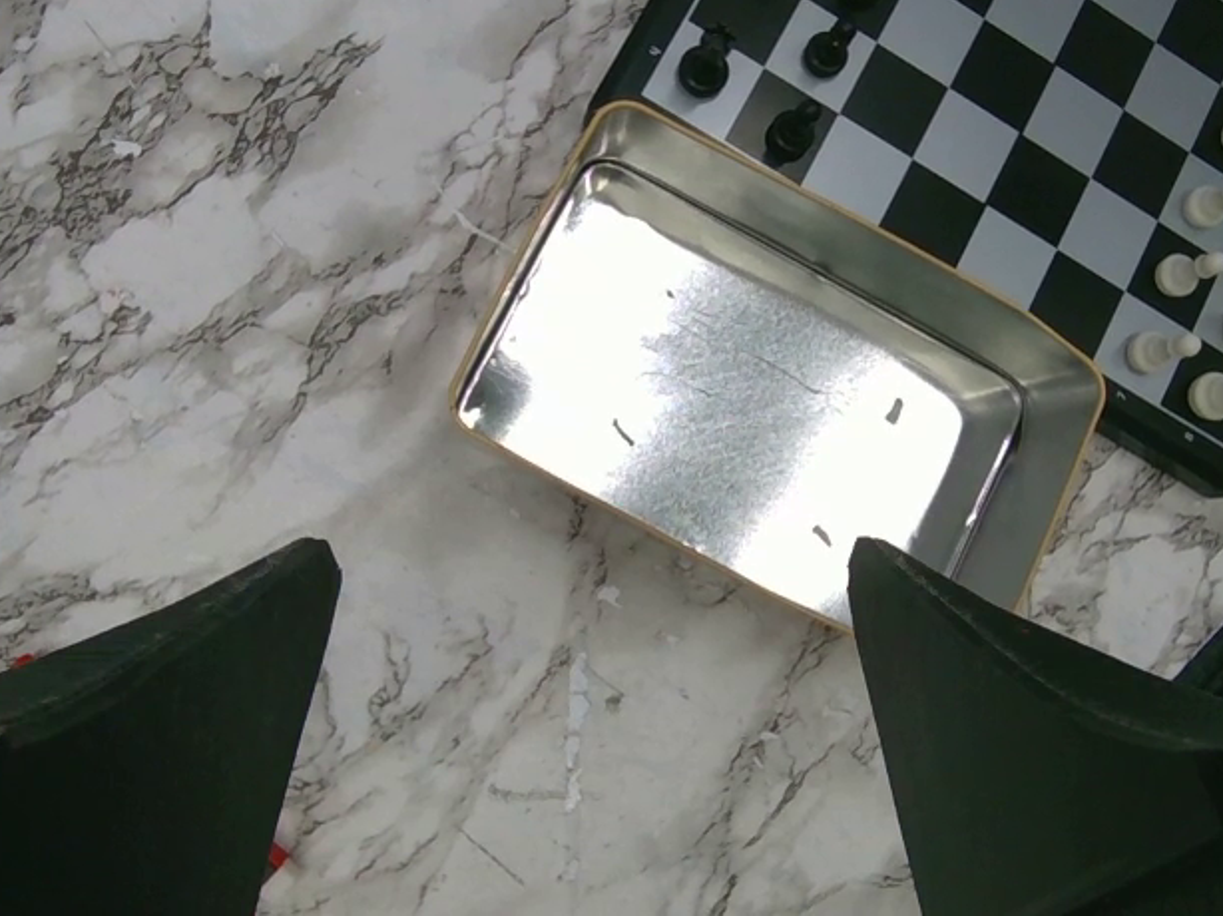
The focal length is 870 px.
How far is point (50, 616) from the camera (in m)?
0.276
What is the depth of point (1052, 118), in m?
0.322
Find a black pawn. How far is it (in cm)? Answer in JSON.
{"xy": [825, 50], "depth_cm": 30.4}
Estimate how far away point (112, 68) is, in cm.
28.9
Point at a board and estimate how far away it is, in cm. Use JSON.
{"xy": [1036, 90], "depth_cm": 32.2}
